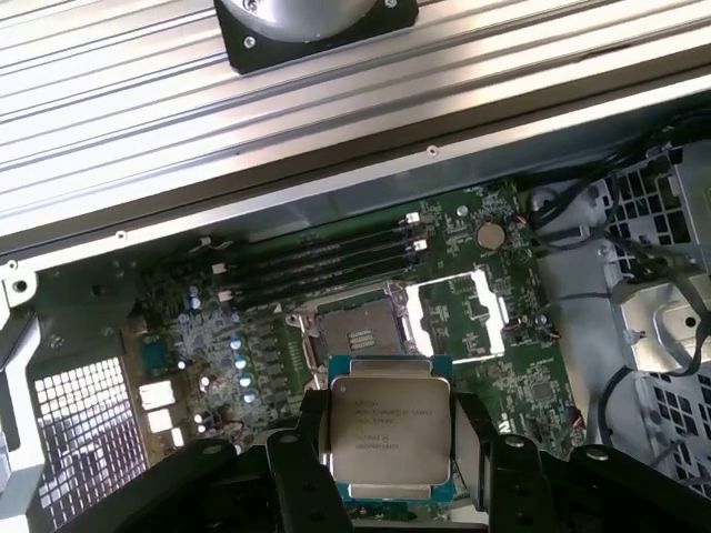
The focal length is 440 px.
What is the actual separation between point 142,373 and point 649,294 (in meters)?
0.336

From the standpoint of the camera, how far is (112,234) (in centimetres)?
18.8

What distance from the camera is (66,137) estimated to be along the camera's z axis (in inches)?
14.53

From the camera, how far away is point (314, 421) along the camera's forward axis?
0.132 m

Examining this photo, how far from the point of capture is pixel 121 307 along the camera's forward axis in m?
0.277

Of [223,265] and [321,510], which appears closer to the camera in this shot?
[321,510]

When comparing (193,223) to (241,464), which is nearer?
(241,464)

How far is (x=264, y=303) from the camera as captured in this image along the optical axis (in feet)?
1.098

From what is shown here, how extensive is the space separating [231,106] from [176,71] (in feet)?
0.185

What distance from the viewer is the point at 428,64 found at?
359mm

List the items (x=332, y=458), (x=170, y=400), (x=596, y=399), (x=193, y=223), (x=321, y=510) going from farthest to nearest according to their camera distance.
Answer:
1. (x=596, y=399)
2. (x=170, y=400)
3. (x=193, y=223)
4. (x=332, y=458)
5. (x=321, y=510)

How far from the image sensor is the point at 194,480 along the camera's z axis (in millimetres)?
94

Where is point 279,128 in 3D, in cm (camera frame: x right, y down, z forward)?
(-6.4, -11.9, 36.4)

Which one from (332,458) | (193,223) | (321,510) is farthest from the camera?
(193,223)

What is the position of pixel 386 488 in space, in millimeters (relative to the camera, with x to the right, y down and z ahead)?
(10, 76, 154)

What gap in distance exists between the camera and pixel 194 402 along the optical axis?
0.335 m

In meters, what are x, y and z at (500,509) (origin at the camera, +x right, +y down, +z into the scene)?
(0.028, 0.045, 0.083)

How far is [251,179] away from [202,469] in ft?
0.399

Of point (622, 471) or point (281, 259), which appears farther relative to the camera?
point (281, 259)

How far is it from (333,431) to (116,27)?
1.290 ft

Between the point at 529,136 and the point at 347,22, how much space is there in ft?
0.757

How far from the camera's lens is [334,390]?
156 mm

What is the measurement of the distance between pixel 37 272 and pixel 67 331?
0.167 feet
